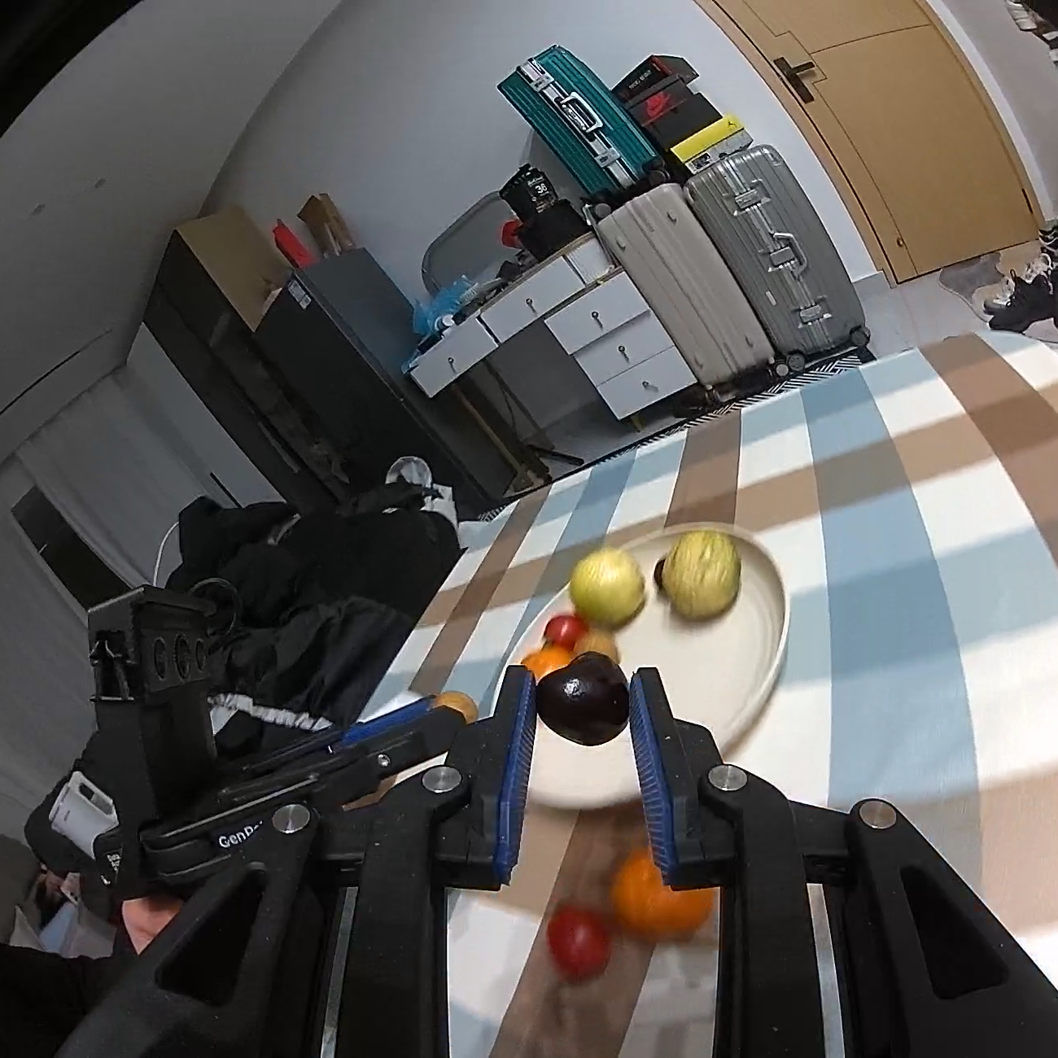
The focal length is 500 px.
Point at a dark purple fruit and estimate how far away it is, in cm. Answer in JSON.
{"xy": [583, 701], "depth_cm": 11.4}
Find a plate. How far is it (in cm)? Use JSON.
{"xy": [761, 644], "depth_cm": 25.2}
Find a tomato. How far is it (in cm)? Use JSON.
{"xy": [578, 941], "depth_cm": 16.3}
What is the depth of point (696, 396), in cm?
170.3
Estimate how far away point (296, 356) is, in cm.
188.6
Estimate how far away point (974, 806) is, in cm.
12.6
